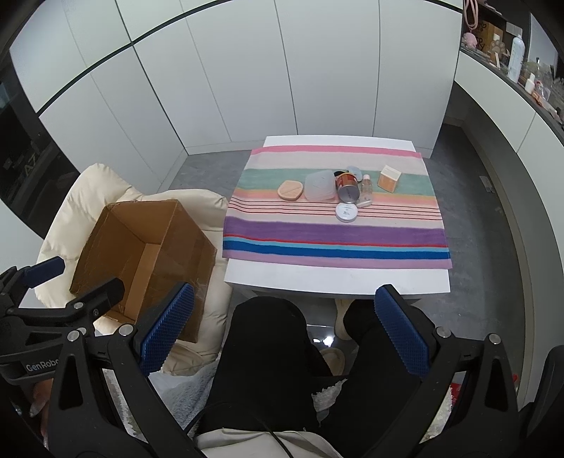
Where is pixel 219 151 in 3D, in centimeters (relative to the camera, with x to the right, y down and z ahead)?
(-46.2, -52.7, 148.6)

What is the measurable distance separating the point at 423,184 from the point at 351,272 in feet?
1.18

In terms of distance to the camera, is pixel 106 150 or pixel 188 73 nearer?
pixel 106 150

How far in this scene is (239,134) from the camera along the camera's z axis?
132.8 centimetres

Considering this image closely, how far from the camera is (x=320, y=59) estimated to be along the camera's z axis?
0.82m

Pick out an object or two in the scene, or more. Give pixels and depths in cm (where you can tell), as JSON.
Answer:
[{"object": "cluttered shelf", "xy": [522, 67]}, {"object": "clear plastic tub", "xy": [320, 186]}, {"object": "red tin can", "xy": [347, 189], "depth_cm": 50.2}, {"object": "small white table", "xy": [335, 278], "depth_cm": 44.9}, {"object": "striped towel", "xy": [335, 243], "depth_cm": 49.2}, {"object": "round white jar", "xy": [346, 212], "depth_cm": 51.6}]

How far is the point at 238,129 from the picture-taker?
1.29 m

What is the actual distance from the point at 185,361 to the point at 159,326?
439mm

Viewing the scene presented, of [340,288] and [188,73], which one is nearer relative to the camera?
[340,288]

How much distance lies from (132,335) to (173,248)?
361 mm

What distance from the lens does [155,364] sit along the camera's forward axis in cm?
6.4

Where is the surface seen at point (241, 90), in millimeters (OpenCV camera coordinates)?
(-231, -745, 1040)

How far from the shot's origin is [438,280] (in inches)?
15.58

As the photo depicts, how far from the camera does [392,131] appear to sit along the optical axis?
1085 mm

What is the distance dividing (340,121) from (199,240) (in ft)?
3.38

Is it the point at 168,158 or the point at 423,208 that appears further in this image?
the point at 168,158

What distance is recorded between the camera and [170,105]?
1.15 meters

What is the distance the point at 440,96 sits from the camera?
781 mm
